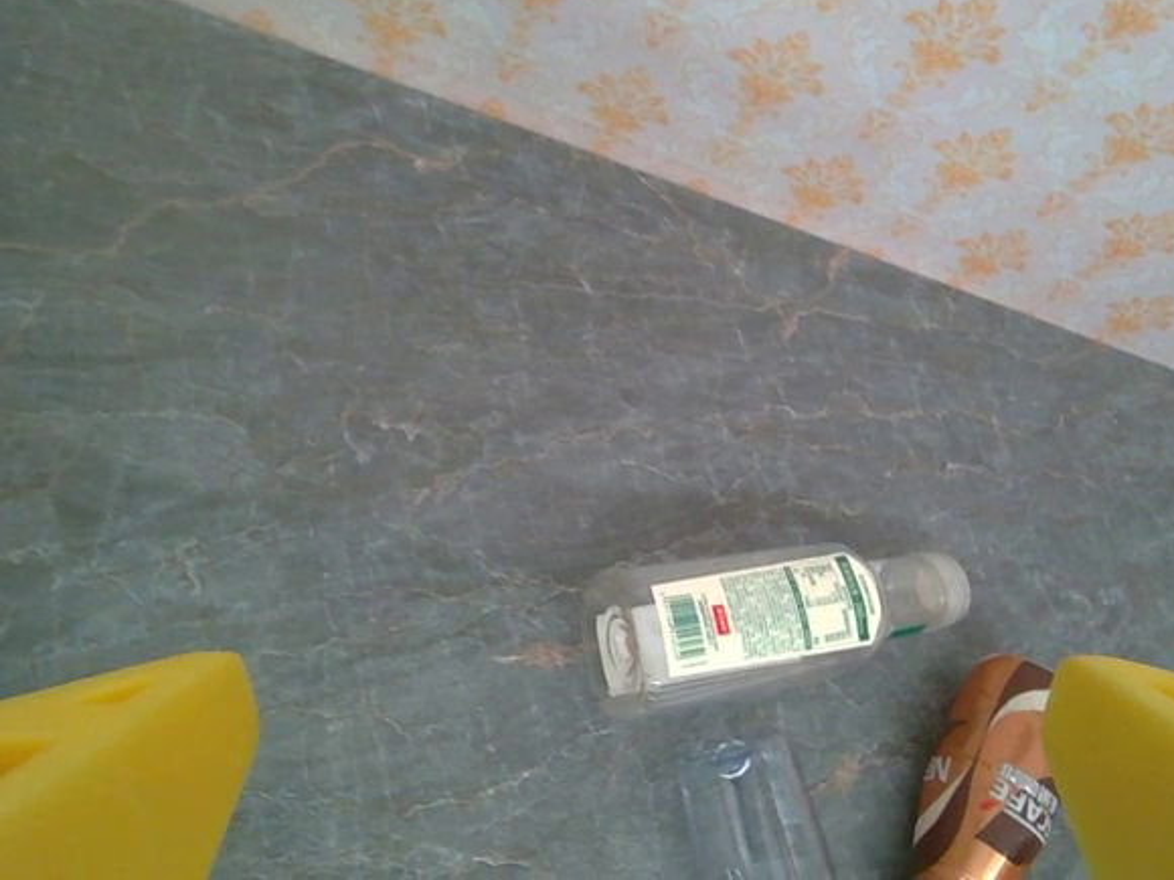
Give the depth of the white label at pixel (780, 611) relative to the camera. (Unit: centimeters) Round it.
35 centimeters
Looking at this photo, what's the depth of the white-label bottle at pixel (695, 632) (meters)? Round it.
0.32 meters
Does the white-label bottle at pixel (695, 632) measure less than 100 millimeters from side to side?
Yes
